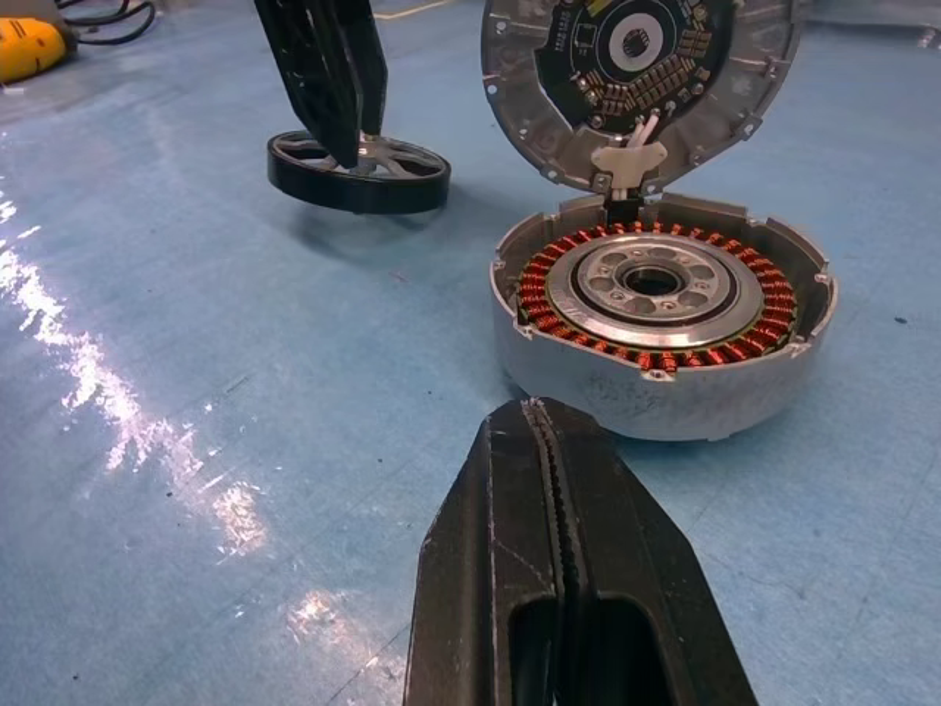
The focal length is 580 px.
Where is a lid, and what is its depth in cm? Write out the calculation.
Position in the image: (671, 81)
Edges: (488, 97), (772, 97)
Apparent size = 772 − 488 = 284 px
Physical size ≈ 9.1 cm
Distance from the camera = focal length × physical size ÷ apparent size = 580 × 9.1 ÷ 284 = 18.6 cm
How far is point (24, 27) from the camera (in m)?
0.55
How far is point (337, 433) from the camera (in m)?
0.18
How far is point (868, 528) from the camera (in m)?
0.14
